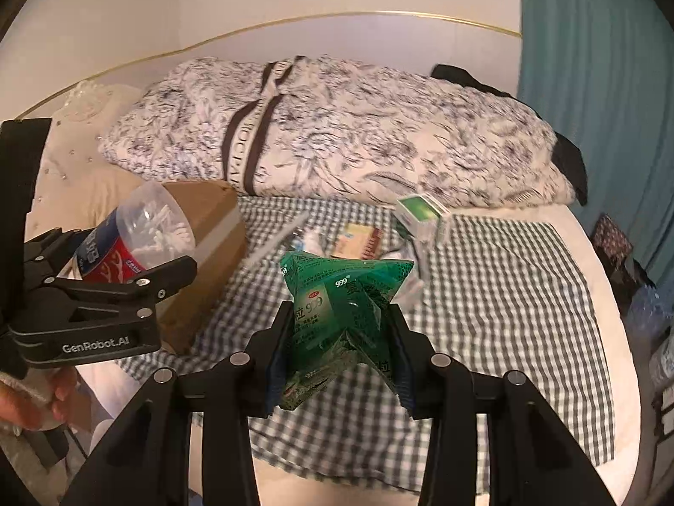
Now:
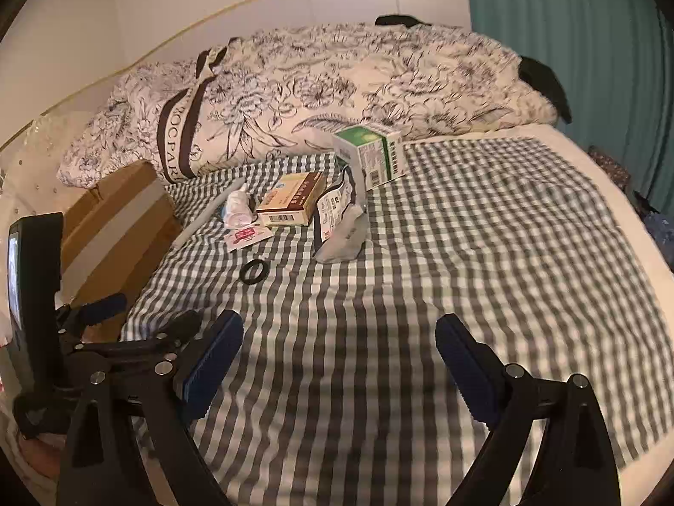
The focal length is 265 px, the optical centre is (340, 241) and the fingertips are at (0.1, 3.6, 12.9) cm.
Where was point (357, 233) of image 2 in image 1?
[412, 294]
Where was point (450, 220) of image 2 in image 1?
[475, 291]
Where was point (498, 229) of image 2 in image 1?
[507, 305]
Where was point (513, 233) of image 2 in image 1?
[517, 310]
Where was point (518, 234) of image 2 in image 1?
[520, 311]
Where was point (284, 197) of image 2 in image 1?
[354, 248]
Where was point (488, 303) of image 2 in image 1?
[491, 357]
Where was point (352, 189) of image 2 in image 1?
[414, 260]
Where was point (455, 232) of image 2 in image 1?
[478, 302]
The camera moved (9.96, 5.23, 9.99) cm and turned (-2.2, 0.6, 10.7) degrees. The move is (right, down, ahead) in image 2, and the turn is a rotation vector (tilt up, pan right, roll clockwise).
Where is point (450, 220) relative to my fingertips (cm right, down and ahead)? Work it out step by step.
In image 1: (475, 291)
Lens distortion: too large to triangulate
Depth by eye ~ 30.8 cm
Right of the camera ~ 13.7 cm
Down from the camera ~ -2.6 cm
Offset = (right, down, depth) - fingertips = (13.7, -2.6, 30.8) - (0.1, 3.6, 12.9) = (13.6, -6.2, 17.9) cm
Would the fingertips close on that exact spot? no
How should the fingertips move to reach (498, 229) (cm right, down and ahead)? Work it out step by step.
In image 1: (507, 305)
Lens distortion: too large to triangulate
Depth by eye ~ 27.3 cm
Right of the camera ~ 18.8 cm
Down from the camera ~ -1.4 cm
Offset = (right, down, depth) - fingertips = (18.8, -1.4, 27.3) - (0.1, 3.6, 12.9) = (18.7, -5.0, 14.4) cm
Would the fingertips close on that exact spot? no
